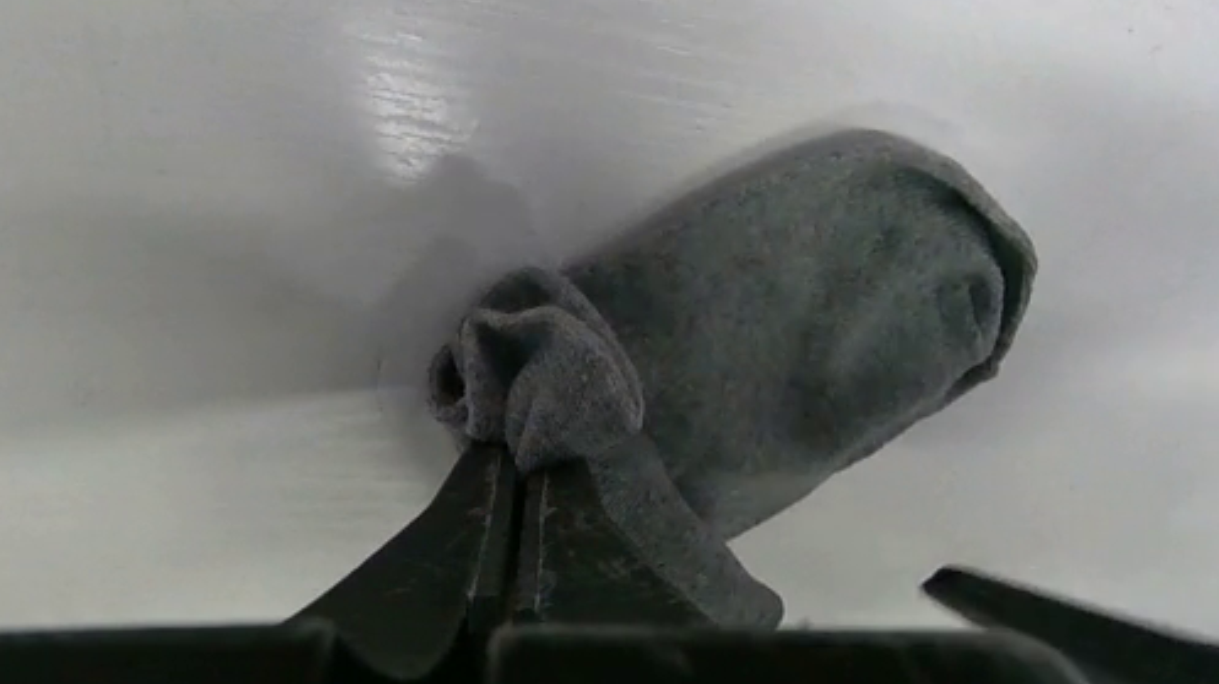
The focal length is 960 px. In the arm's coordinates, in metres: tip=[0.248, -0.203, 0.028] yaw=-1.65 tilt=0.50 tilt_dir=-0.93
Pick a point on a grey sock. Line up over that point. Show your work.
Grey sock: pixel (808, 307)
Spot straight below the gripper: (487, 383)
Gap right in the picture ≈ 0.060 m
Gap up in the picture ≈ 0.005 m
Picture right, in the arm's axes = (cos(yaw), sin(yaw)) = (cos(-1.65), sin(-1.65)) = (-0.079, -0.997)
Picture up, in the arm's axes = (-sin(yaw), cos(yaw)) = (0.997, -0.079)
Move = gap right × picture right + gap up × picture up = 0.060 × (-0.079, -0.997) + 0.005 × (0.997, -0.079) = (0.000, -0.060) m
New position = tip + move = (0.248, -0.203) + (0.000, -0.060) = (0.248, -0.263) m
Length of the move = √(0.000² + (-0.060)²) = 0.060 m
Lined up to begin with (within 0.02 m)? 0.060 ≥ 0.02, so no
